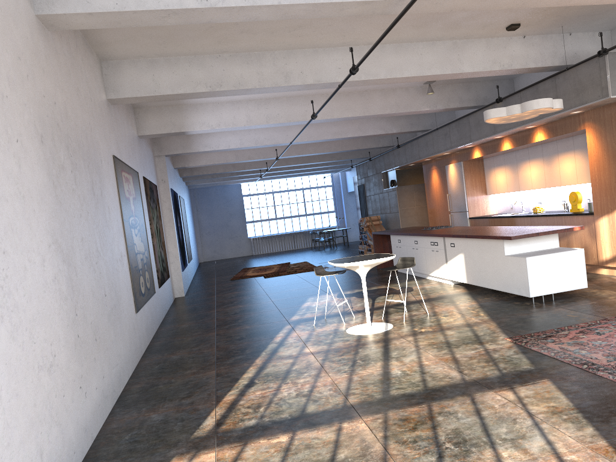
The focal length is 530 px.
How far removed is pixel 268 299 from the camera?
1086 cm

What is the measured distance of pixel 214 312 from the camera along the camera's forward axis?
10.0 metres

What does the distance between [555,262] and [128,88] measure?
6264mm

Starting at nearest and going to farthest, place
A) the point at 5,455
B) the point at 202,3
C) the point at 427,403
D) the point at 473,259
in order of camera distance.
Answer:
the point at 5,455 < the point at 427,403 < the point at 202,3 < the point at 473,259

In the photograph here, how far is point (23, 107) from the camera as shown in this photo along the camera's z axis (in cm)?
371

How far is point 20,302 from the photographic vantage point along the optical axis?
10.4ft

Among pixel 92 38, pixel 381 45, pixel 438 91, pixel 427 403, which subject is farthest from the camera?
pixel 438 91

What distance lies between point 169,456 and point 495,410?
94.2 inches

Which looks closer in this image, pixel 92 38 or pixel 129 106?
pixel 92 38

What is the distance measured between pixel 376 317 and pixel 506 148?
5519 millimetres

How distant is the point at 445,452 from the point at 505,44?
6928mm

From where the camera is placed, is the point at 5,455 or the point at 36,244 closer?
the point at 5,455

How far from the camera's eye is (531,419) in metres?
3.68

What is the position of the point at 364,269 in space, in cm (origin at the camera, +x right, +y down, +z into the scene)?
(44, 34, 689)

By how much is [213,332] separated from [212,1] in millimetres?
4991

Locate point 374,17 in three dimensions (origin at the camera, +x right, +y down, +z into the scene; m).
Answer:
(0.55, -2.85, 6.75)

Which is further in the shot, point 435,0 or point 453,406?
point 435,0

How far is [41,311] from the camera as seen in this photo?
3.50 m

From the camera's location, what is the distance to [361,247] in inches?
742

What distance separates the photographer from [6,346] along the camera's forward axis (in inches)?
114

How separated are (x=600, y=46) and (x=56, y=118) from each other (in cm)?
819

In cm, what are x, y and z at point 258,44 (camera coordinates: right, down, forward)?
(-98, -268, 722)

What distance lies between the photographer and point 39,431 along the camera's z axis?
3.19 m
